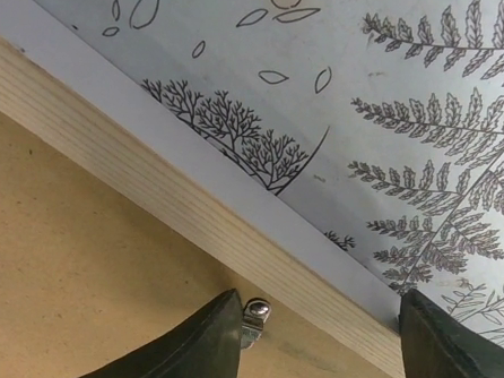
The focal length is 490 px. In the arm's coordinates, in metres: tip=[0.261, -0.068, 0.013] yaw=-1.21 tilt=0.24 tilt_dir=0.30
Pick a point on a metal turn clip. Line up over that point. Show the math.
Metal turn clip: at (254, 314)
Going straight down, the gripper lands at: (319, 300)
Offset right in the image: about -0.020 m
Offset up in the image: about -0.005 m
Image right, in the arm's axes = (cos(yaw), sin(yaw)) = (cos(-1.21), sin(-1.21)) = (0.353, -0.936)
Image up, in the arm's axes = (-sin(yaw), cos(yaw)) = (0.936, 0.353)
Move = offset right * image right + offset up * image up = -0.020 * (0.353, -0.936) + (-0.005) * (0.936, 0.353) = (-0.012, 0.017) m
Goal = tip + move = (0.261, -0.068) + (-0.012, 0.017) = (0.249, -0.051) m
Distance to move = sqrt((-0.012)^2 + 0.017^2) = 0.021 m
Lined up before moving (within 0.02 m)? 0.021 >= 0.02, so no
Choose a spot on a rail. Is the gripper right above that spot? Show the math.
Rail: at (98, 149)
Going straight down, the gripper lands at: (319, 300)
Offset right in the image: about -0.050 m
Offset up in the image: about 0.053 m
Image right, in the arm's axes = (cos(yaw), sin(yaw)) = (cos(-1.21), sin(-1.21)) = (0.353, -0.936)
Image up, in the arm's axes = (-sin(yaw), cos(yaw)) = (0.936, 0.353)
Move = offset right * image right + offset up * image up = -0.050 * (0.353, -0.936) + 0.053 * (0.936, 0.353) = (0.032, 0.066) m
Goal = tip + move = (0.261, -0.068) + (0.032, 0.066) = (0.293, -0.002) m
Distance to move = sqrt(0.032^2 + 0.066^2) = 0.073 m
Lined up (within 0.02 m)? 0.073 >= 0.02, so no
